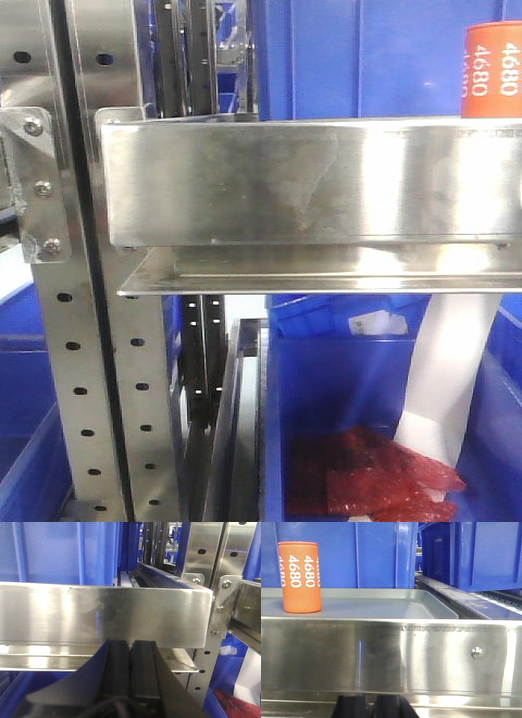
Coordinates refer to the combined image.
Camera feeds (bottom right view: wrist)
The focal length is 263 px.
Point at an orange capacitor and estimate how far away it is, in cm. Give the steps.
Position in the image: (299, 577)
Opposite edges: (297, 541), (302, 613)
Size in the image = sqrt((302 - 297)**2 + (613 - 541)**2) = 72 px
Physical size ~ 8.2 cm
Distance from the camera = focal length * physical size / size in the image = 263 * 8.2 / 72 = 30.0 cm
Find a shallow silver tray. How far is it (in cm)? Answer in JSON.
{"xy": [373, 601], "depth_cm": 41.6}
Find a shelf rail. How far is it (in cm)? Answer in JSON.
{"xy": [368, 653], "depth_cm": 20.7}
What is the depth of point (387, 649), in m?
0.210
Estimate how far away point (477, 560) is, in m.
0.570
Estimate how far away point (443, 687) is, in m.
0.212
